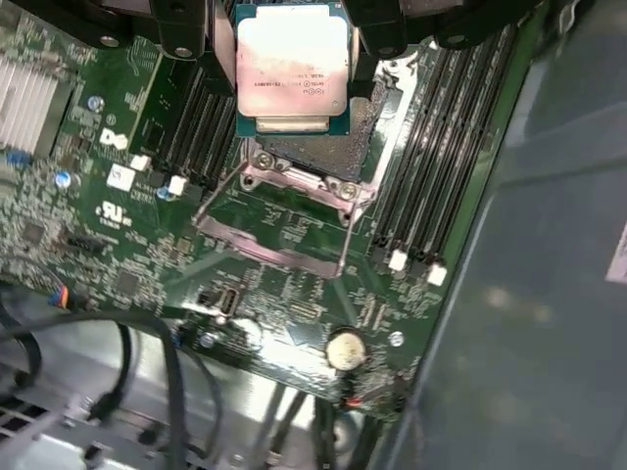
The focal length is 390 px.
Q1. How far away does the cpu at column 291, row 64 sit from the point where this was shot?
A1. It's roughly 14.9 centimeters from the lens.

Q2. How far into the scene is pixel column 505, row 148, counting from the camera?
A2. Looks like 20.2 centimeters.

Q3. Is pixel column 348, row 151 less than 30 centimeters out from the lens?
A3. Yes.

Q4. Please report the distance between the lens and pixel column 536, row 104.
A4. Around 18.8 centimeters.

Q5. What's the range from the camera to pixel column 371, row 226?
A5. I'd say 20.7 centimeters.

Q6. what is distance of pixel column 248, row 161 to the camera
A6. Its depth is about 20.5 centimeters.

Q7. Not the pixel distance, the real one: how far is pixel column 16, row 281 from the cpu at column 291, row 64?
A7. The distance is about 19.1 centimeters.

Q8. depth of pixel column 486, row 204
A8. Roughly 19.9 centimeters.

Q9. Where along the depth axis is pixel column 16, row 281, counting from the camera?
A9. That's 21.1 centimeters.

